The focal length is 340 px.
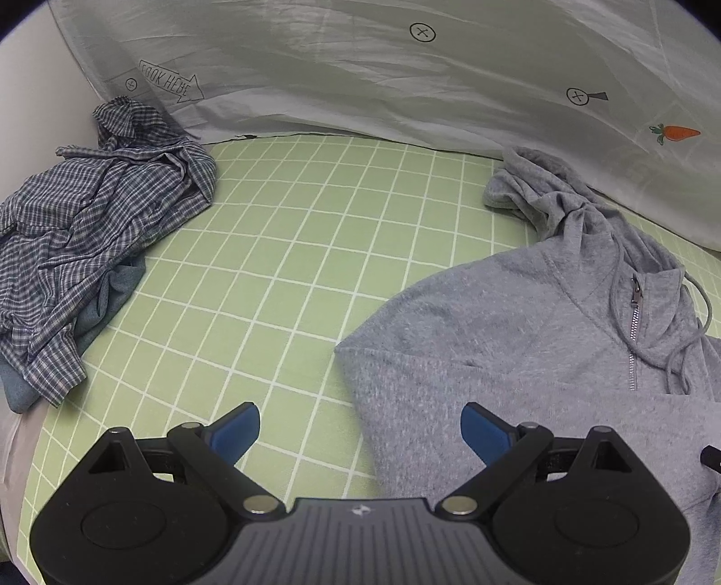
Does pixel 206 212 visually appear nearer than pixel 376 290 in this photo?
No

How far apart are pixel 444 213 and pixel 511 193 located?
2.96 inches

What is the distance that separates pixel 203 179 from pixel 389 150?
23.7 centimetres

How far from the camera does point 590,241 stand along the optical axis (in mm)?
266

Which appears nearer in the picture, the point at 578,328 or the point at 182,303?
the point at 578,328

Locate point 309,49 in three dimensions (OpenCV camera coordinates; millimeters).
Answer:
(-63, -344, 305)

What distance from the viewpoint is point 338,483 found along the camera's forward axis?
0.697 feet

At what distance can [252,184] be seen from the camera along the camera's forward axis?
1.227ft

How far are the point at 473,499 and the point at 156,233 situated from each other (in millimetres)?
392

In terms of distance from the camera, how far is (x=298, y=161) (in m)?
0.390

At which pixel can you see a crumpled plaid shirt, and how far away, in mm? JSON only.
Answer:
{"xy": [94, 225], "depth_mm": 291}

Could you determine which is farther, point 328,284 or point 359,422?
point 328,284

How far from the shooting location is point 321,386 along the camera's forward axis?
0.811 ft

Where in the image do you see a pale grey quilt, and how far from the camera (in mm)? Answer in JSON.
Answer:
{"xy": [360, 80], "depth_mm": 336}

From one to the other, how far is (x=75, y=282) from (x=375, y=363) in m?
0.315

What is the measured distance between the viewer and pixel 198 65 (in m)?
0.347

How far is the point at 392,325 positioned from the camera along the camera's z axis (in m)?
0.257

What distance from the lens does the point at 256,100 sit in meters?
0.397

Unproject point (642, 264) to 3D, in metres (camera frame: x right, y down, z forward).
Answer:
(0.315, -0.070, 0.272)

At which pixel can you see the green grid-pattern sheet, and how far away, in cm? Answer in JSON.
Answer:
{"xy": [288, 252], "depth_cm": 31.3}
